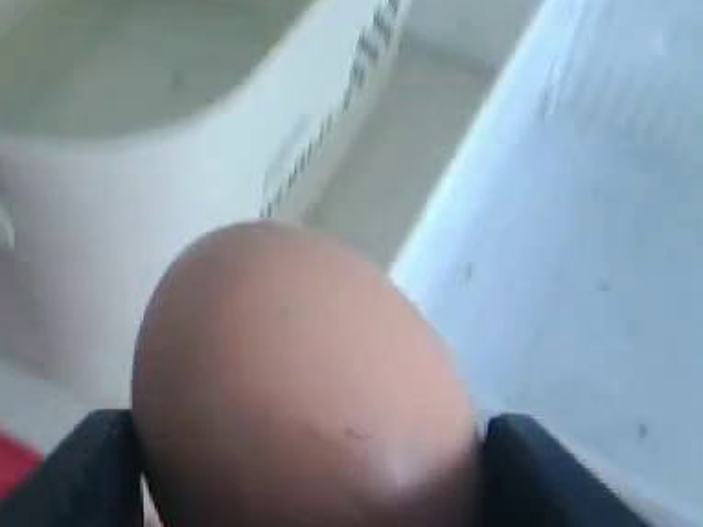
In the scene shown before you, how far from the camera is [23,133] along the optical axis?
38.4 cm

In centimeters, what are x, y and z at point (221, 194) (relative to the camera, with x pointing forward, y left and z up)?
(25.2, 3.6, 1.9)

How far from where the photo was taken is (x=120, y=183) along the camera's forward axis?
218 mm

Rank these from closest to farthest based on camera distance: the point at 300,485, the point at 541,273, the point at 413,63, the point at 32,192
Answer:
the point at 300,485, the point at 32,192, the point at 541,273, the point at 413,63

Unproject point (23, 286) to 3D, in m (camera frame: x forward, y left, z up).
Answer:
(0.268, 0.098, -0.007)

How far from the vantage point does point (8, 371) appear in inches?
12.96

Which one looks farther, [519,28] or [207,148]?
[519,28]

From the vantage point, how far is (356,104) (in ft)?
1.189

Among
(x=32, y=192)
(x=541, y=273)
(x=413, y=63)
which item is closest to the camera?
(x=32, y=192)

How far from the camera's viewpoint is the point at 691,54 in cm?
36.7

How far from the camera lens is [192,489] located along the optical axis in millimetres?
104

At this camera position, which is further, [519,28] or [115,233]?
[519,28]

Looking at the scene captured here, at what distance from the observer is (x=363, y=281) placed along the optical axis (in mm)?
112

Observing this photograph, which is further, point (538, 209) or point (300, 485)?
point (538, 209)

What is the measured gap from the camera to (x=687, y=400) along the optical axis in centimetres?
35.3

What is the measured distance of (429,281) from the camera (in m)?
0.348

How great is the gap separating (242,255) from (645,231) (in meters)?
0.314

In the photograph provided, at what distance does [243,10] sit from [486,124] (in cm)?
16.6

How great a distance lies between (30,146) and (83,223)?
0.101 feet

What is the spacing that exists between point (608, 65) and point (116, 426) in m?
0.323

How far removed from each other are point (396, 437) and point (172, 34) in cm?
36.2

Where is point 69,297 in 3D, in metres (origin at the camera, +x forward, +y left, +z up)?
(0.266, 0.084, -0.010)

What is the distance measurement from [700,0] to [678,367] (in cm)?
14.0
